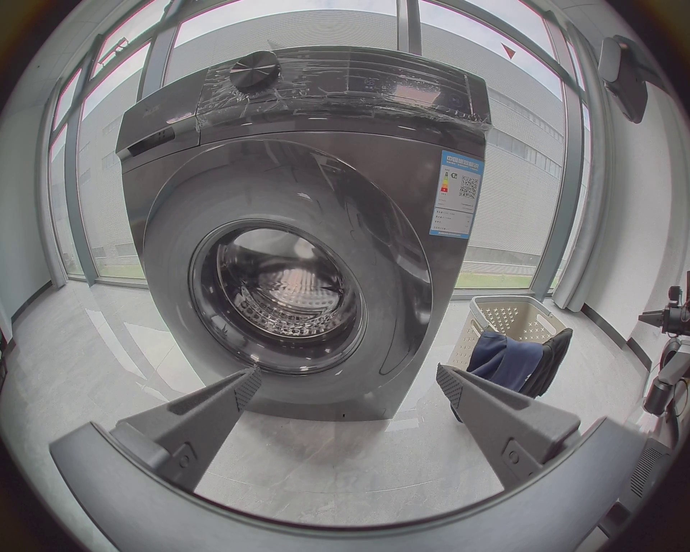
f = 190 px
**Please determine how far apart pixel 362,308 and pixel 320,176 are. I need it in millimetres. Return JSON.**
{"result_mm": 182}

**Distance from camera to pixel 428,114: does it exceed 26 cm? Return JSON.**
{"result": false}

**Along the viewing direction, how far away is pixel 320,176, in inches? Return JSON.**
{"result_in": 7.0}

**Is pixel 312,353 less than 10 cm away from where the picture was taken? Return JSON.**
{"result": false}

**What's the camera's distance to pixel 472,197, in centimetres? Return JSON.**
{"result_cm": 20.8}

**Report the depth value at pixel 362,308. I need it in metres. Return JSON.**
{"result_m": 0.269}

